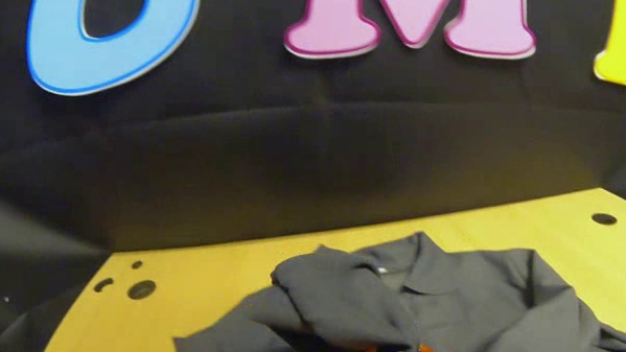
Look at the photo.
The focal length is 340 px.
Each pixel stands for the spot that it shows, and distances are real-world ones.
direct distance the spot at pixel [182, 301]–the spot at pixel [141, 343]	9.9 centimeters
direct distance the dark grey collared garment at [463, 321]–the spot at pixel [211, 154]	39.7 centimeters
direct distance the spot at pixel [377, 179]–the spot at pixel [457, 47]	24.2 centimeters
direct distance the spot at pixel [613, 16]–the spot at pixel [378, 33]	42.3 centimeters
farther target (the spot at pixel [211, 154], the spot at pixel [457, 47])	the spot at pixel [211, 154]
